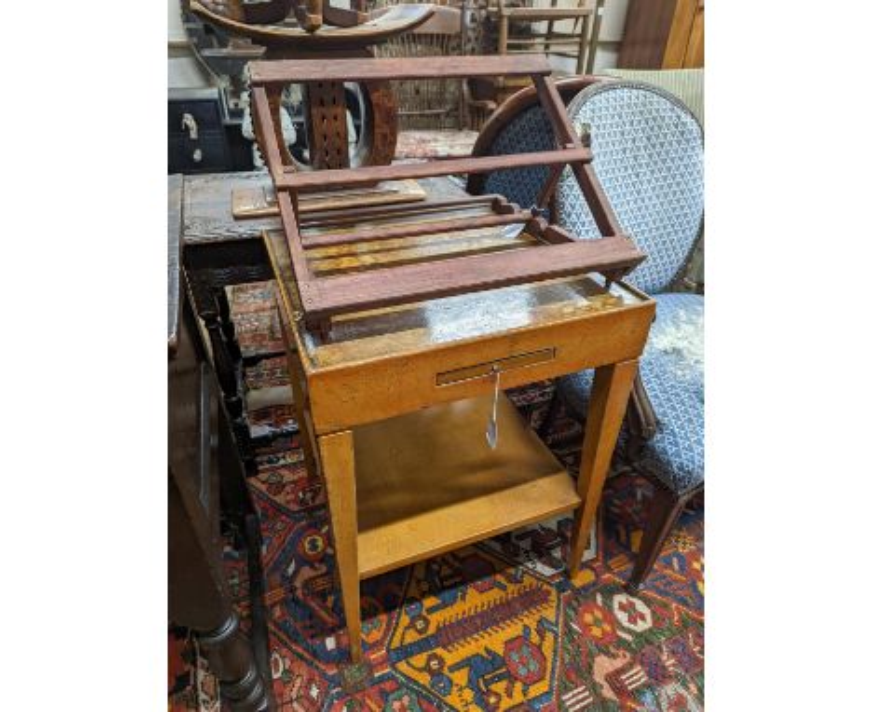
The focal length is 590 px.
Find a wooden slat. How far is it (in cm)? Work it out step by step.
Pixel: (464, 276)
Edge pixels: (304, 299), (636, 250)
Size in pixels = sqrt((636 - 304)**2 + (299 - 250)**2) = 336 px
True size ~ 39.7 cm
Depth = focal length * true size / size in pixels = 590 * 39.7 / 336 = 69.7 cm
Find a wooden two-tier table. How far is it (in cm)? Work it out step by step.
Pixel: (442, 403)
Edge pixels: (323, 478), (643, 295)
Size in pixels = sqrt((643 - 323)**2 + (478 - 295)**2) = 369 px
True size ~ 49.4 cm
Depth = focal length * true size / size in pixels = 590 * 49.4 / 369 = 79.0 cm
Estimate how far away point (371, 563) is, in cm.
88.1
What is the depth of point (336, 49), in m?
0.99
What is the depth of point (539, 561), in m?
1.17
